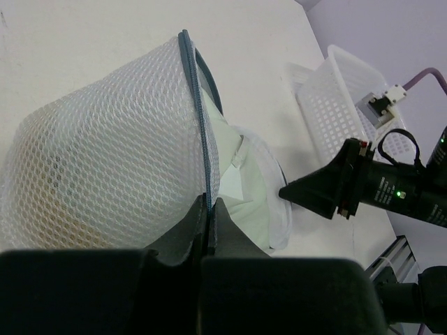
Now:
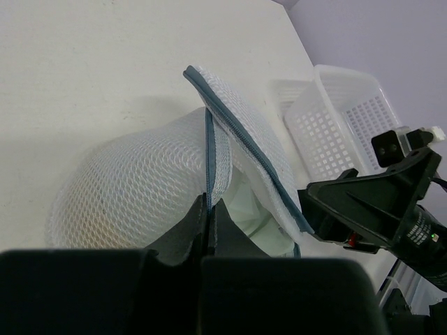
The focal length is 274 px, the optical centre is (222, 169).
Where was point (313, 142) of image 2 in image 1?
[322, 115]
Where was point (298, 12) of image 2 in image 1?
[315, 13]
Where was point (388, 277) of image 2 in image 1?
[381, 257]
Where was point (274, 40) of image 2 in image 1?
[292, 31]
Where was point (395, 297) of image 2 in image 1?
[387, 273]
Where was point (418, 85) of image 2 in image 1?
[422, 83]
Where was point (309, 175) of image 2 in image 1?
[316, 148]
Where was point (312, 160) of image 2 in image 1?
[320, 132]
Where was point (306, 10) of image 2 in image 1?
[323, 12]
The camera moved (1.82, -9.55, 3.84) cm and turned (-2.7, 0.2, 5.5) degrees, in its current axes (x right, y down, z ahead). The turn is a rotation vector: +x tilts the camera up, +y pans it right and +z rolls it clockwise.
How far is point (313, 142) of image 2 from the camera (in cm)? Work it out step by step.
In image 1: (322, 115)
Lens distortion: small
Without the rotation = (322, 115) rotated by (2.7, -0.2, -5.5) degrees = (316, 92)
Parallax in y = 92 - 142 = -50 px
Pixels from centre = 92 - 169 = -77 px
Depth = (focal length · move down - pixels from centre · move ahead) / parallax = (274 · (-9.55) - (-77) · 3.84) / (-50) = (-2616.7 - (-295.68)) / (-50) = -2321.02 / (-50) = 46.4 cm
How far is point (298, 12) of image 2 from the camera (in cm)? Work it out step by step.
In image 1: (315, 13)
Lens distortion: small
Without the rotation = (315, 13) rotated by (2.7, -0.2, -5.5) degrees = (300, -13)
Parallax in y = -13 - 12 = -25 px
Pixels from centre = -13 - 169 = -182 px
Depth = (focal length · move down - pixels from centre · move ahead) / parallax = (274 · (-9.55) - (-182) · 3.84) / (-25) = (-2616.7 - (-698.88)) / (-25) = -1917.82 / (-25) = 76.7 cm
